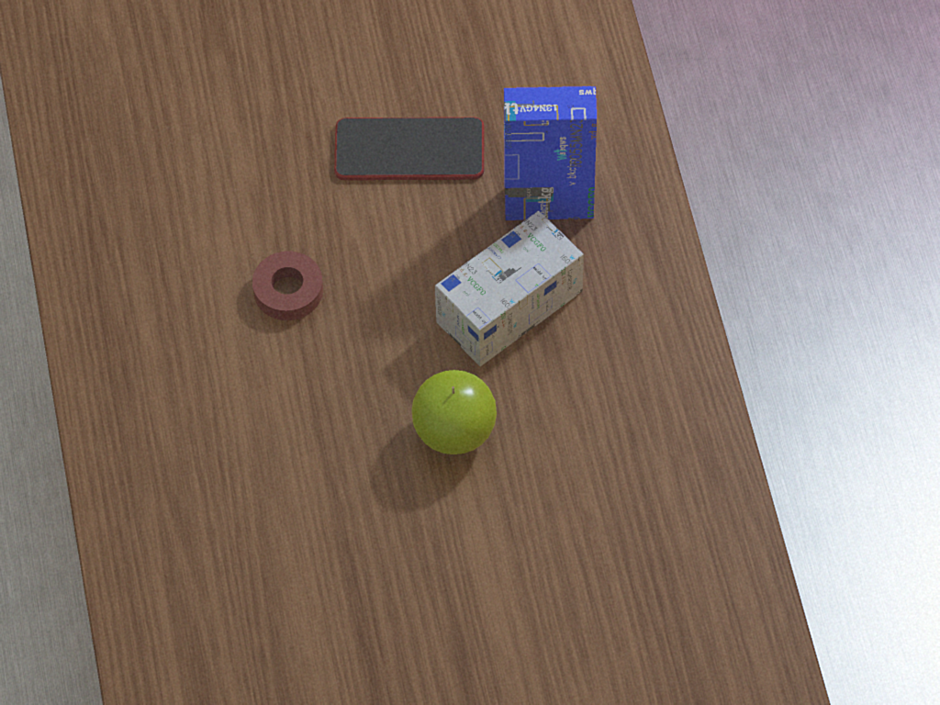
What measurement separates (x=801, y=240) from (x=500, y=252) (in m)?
1.045

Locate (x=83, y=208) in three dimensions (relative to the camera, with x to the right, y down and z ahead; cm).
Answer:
(-39.1, -14.5, 343.4)

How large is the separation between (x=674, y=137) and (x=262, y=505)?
1275 mm

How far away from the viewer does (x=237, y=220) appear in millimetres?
3424

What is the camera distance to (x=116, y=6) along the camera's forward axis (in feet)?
11.687

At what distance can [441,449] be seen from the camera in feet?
10.658

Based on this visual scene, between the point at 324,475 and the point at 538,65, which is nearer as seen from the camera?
the point at 324,475

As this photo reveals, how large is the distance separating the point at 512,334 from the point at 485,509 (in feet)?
0.615

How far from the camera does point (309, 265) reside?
337.4cm

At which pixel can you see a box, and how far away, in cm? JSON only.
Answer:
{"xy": [550, 151], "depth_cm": 331.5}

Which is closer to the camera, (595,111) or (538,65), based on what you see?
(595,111)

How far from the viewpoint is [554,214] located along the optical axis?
134.30 inches

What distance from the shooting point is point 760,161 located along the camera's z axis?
4.348 meters

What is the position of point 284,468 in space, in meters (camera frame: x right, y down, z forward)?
(-0.180, 0.112, 3.279)

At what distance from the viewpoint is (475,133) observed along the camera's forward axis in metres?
3.464

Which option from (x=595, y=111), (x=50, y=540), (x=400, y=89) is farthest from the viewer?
(x=50, y=540)

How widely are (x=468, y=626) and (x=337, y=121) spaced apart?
1.924ft

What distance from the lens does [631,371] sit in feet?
10.921
